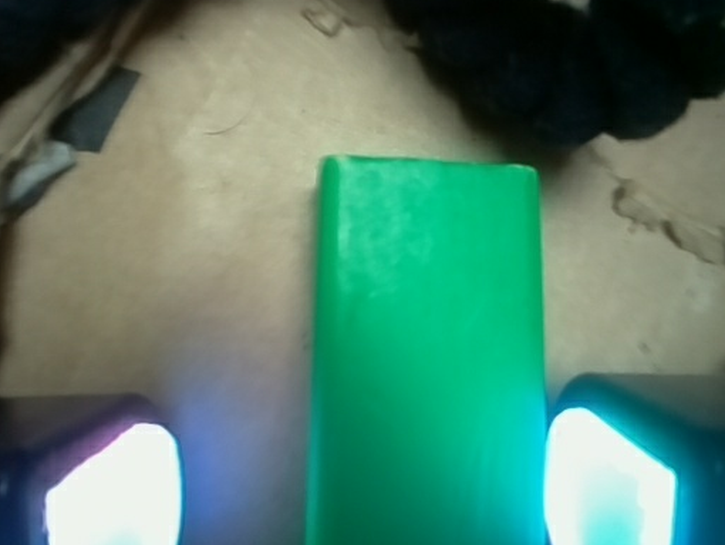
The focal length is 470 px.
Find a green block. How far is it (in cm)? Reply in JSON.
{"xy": [430, 379], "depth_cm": 5.4}
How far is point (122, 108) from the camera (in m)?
0.068
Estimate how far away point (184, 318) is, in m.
0.065
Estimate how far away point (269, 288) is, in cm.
6.7
